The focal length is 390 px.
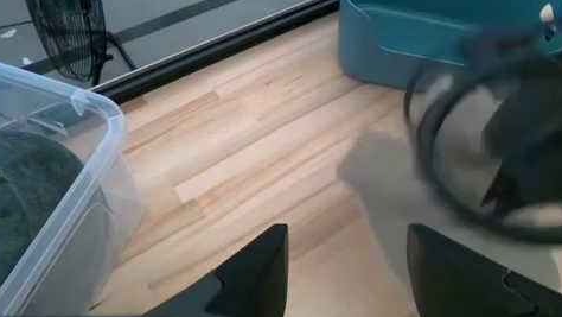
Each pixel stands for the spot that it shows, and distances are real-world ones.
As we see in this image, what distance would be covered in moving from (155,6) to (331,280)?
5.708ft

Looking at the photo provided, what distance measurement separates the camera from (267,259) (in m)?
0.080

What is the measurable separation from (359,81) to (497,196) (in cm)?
30.0

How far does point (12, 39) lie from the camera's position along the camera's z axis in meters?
1.630

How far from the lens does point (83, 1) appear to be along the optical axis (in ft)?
4.201

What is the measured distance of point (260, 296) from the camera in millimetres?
71

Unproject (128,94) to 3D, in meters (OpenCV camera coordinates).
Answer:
(-0.182, -0.076, 0.482)

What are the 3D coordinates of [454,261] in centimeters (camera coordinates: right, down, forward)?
(3.6, 2.1, 7.6)

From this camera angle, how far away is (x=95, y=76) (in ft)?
4.338

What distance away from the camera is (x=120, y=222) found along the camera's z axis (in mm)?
364

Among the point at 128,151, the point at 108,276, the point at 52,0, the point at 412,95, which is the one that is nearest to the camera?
the point at 108,276

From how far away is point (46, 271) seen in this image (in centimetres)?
24.7

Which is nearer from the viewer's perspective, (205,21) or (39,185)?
(39,185)

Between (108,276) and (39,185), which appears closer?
(39,185)

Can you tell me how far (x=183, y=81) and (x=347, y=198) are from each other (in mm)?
255

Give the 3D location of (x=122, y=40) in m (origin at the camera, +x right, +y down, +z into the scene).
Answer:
(-0.657, -0.489, 1.688)

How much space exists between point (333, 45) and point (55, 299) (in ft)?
1.447

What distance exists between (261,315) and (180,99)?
0.445m

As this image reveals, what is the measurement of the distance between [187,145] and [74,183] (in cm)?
19.4

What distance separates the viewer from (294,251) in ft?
1.307

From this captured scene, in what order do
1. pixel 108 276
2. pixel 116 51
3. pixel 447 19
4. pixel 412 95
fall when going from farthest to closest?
1. pixel 116 51
2. pixel 447 19
3. pixel 412 95
4. pixel 108 276

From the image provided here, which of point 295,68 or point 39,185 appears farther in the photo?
point 295,68

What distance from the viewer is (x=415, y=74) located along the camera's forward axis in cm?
46.5
